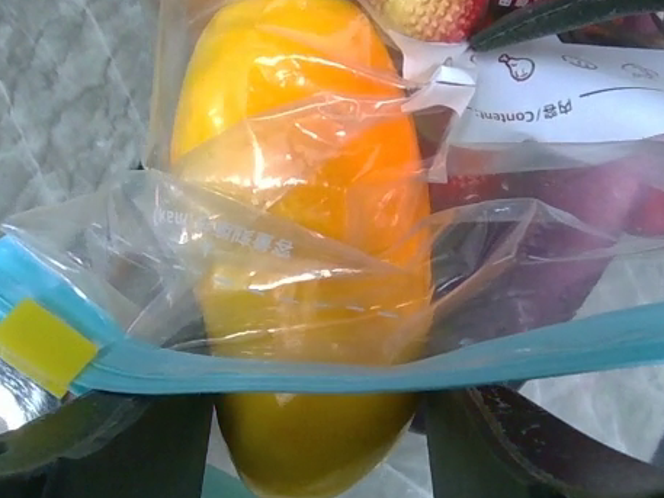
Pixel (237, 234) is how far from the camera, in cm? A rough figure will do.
Maybe 12 centimetres.
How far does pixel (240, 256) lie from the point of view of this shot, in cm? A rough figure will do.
The camera is 12 centimetres from pixel (240, 256).
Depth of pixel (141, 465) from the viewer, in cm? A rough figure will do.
8 centimetres.
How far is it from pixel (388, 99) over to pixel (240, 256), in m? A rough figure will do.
Roughly 0.05 metres in a straight line.
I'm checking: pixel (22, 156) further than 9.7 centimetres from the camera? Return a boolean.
True
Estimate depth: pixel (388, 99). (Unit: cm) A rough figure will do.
13 centimetres from the camera.
